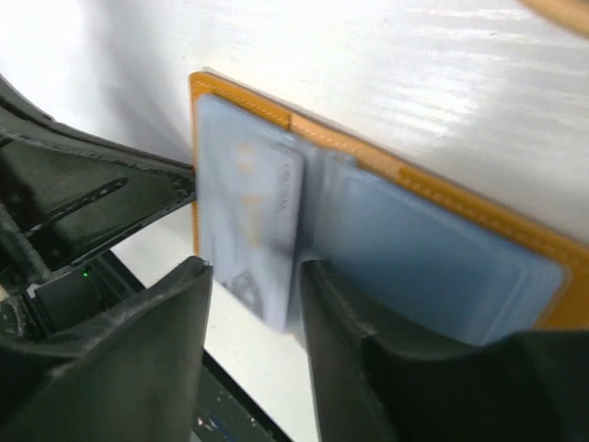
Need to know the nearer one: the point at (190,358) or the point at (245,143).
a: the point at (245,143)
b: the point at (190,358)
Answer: b
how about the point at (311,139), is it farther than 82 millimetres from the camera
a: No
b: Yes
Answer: b
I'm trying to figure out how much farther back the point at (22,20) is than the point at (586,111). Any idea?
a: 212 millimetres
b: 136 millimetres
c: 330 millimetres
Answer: a
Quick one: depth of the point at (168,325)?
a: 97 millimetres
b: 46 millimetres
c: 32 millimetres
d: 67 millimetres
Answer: a
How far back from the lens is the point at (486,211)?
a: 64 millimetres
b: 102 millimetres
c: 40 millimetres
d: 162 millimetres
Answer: b
